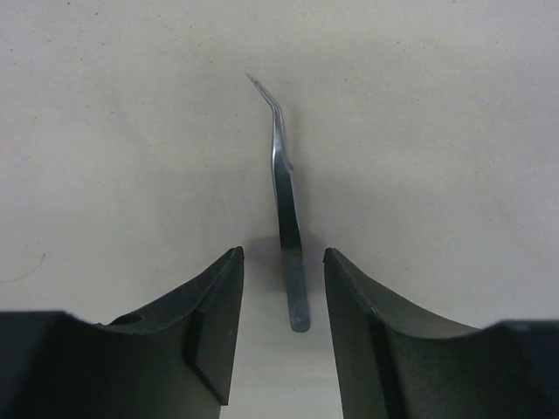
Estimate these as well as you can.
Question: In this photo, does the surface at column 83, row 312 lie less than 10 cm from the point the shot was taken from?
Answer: no

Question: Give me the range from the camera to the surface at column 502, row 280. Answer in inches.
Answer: 6.3 in

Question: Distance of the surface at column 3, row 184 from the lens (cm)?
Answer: 15.0 cm

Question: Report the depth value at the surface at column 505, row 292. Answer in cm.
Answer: 16.1 cm

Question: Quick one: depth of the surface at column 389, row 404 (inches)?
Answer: 2.5 in

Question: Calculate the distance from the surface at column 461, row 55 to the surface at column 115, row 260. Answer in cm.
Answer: 17.2 cm

